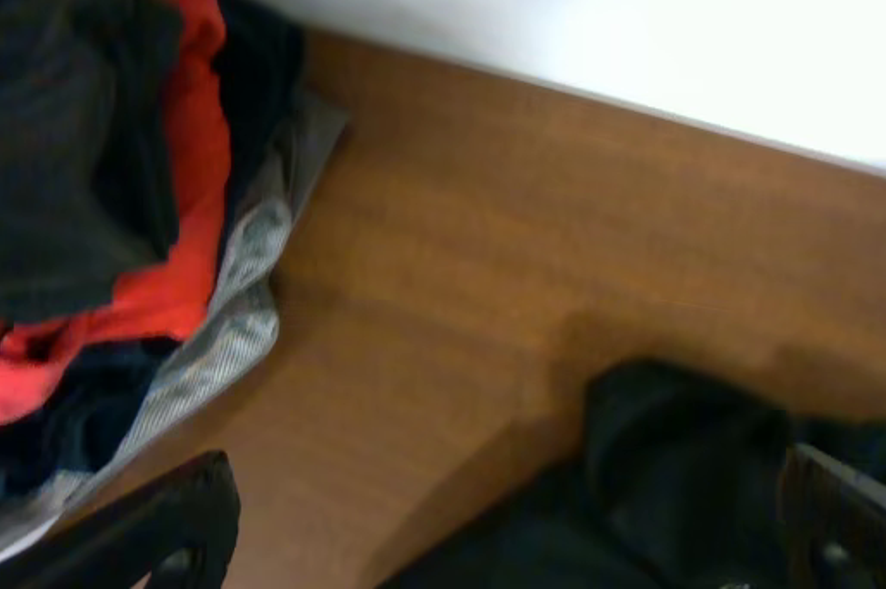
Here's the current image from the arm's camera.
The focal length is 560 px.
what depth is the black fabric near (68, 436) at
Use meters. 0.235 m
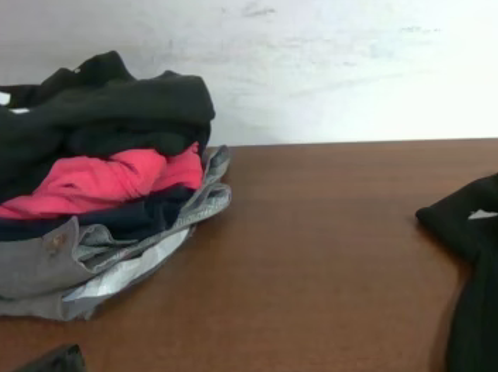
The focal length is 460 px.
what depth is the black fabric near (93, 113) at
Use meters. 0.370 m
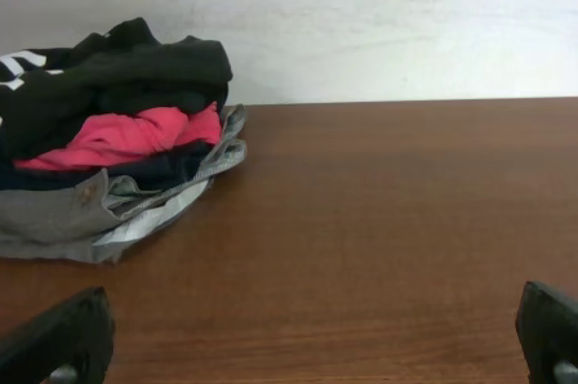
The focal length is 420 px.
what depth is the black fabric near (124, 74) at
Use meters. 0.372 m
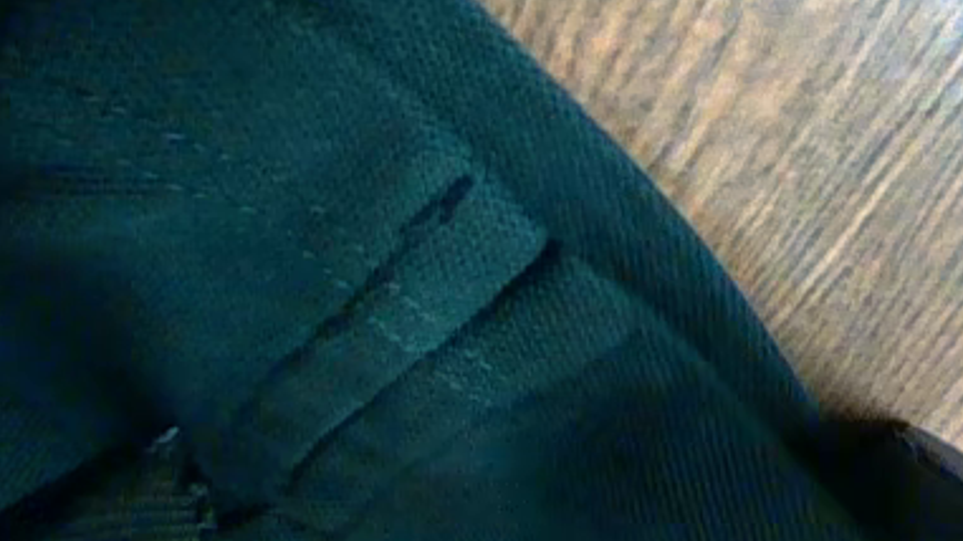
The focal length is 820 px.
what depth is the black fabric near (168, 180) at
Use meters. 0.072 m
